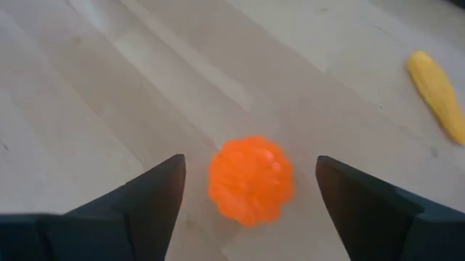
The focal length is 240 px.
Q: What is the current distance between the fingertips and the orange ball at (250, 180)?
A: Roughly 2.5 centimeters.
